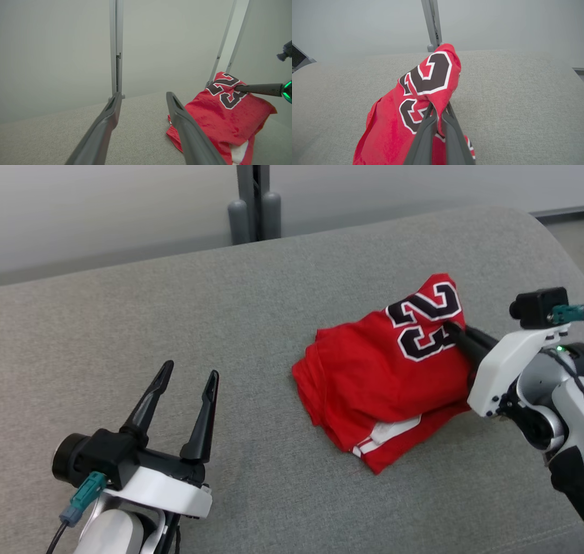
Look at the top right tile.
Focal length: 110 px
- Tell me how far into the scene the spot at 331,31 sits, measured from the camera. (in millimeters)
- 636 mm.
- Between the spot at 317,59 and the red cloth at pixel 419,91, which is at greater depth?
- The spot at 317,59.
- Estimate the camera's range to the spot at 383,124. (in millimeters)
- 153 mm.
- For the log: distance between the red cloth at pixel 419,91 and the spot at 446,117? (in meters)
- 0.033 m.
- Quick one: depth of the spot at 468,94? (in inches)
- 9.6 in.
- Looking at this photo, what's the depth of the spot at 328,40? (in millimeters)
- 691 mm.
